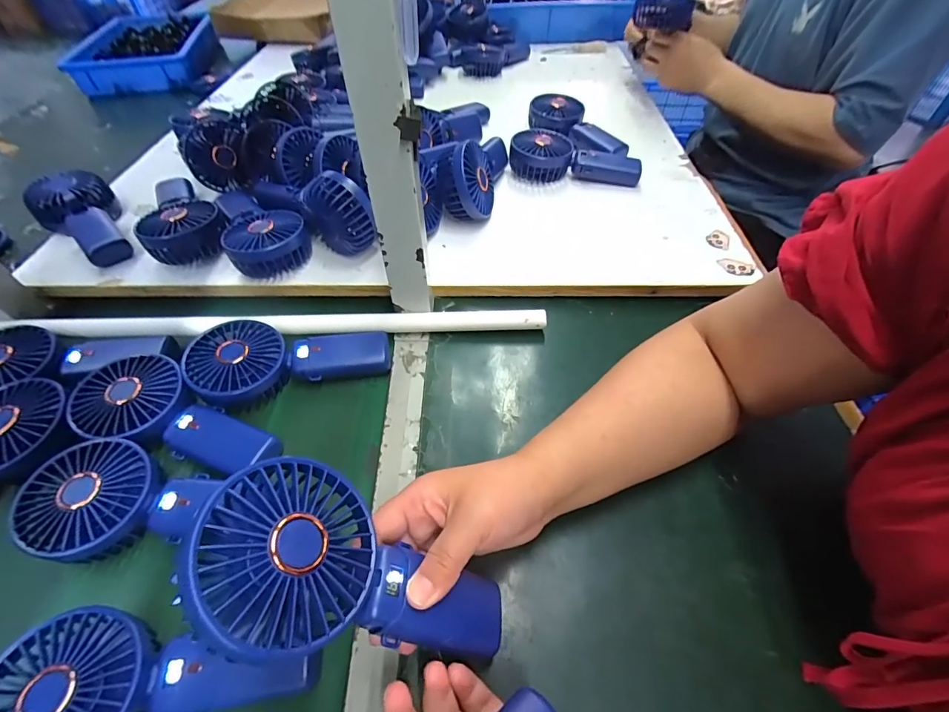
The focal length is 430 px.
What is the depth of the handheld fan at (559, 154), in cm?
61.5
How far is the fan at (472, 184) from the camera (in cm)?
55.1
